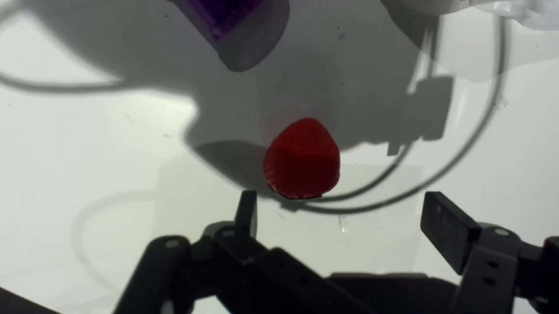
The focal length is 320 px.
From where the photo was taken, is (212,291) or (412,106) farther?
(412,106)

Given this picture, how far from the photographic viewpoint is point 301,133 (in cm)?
17.9

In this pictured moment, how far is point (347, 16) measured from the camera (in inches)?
6.90

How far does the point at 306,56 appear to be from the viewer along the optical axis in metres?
0.182

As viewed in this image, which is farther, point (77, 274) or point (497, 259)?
point (77, 274)

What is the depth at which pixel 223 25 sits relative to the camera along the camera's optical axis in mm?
144

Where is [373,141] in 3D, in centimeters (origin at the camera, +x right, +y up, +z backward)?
(6.2, 1.2, -21.3)

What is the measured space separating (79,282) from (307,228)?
17.2 centimetres

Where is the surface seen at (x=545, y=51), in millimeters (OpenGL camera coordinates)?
(167, 68, -203)

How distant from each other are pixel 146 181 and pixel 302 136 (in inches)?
4.17

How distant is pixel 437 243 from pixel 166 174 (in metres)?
0.159

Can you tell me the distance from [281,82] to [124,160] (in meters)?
0.108

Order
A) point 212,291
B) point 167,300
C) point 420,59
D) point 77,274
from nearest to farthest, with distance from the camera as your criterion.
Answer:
point 167,300 < point 212,291 < point 420,59 < point 77,274

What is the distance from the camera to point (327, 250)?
0.254 metres

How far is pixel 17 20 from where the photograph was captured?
15.7 centimetres

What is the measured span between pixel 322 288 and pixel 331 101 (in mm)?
135

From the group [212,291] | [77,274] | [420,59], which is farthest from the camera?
[77,274]

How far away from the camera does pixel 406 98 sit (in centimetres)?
20.2

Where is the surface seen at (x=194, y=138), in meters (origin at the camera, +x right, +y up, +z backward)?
(-0.053, 0.012, -0.196)

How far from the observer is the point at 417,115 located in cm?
20.9

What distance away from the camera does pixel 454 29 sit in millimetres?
187

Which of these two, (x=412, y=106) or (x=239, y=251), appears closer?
(x=239, y=251)

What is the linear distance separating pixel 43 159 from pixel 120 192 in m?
0.046
